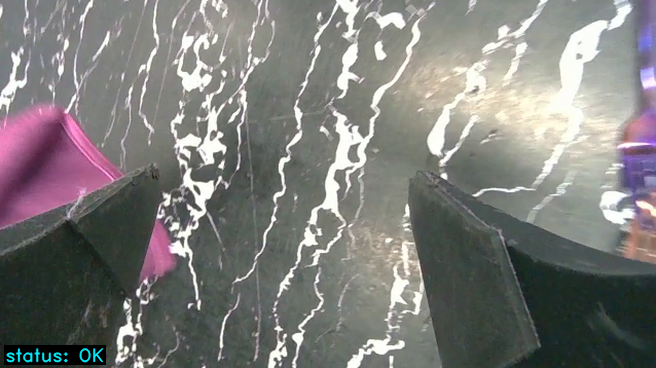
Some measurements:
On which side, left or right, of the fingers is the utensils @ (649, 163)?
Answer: right
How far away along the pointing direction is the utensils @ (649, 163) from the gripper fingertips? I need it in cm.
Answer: 4.9
